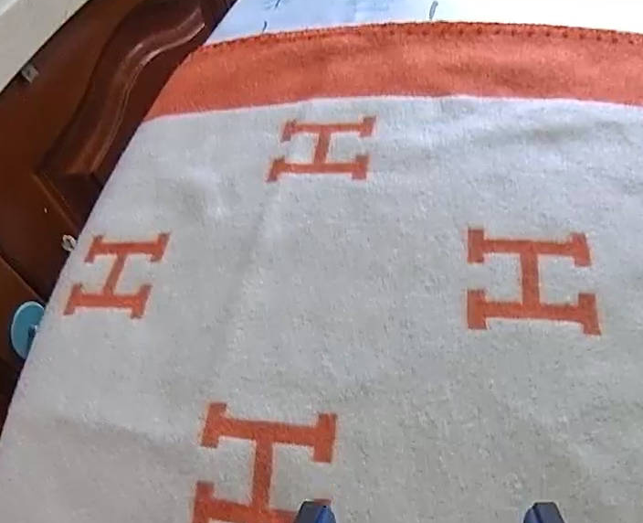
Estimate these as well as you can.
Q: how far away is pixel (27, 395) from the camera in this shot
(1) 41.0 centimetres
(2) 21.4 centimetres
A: 2
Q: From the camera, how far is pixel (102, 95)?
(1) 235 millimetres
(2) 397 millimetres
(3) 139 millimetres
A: 2
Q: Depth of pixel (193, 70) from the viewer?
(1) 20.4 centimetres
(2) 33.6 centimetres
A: 2
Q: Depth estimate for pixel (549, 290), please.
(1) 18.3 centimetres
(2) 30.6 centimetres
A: 1
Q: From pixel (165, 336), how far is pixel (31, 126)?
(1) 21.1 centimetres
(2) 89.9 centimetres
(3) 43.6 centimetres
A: 1
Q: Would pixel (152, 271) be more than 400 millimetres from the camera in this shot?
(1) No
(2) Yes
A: 1
